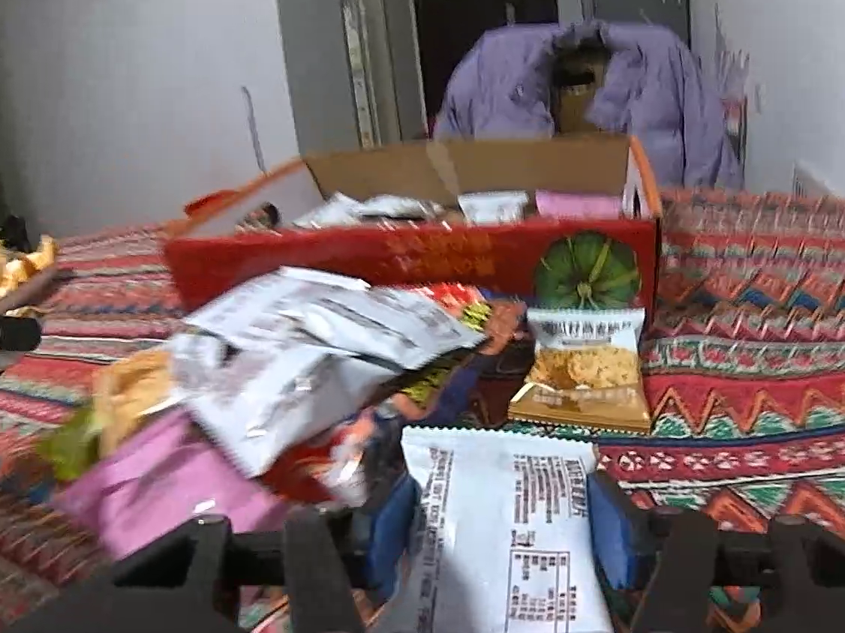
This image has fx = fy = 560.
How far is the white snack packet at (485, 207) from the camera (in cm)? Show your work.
Real span ≈ 5.8 cm
Edge pixels: (460, 207), (526, 207)
Span in pixels = 526 − 460 = 66 px
Distance from the camera = focal length × real span / span in pixels = 560 × 5.8 / 66 = 49.2 cm
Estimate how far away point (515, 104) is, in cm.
105.0
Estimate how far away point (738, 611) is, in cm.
15.7
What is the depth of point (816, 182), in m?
1.12
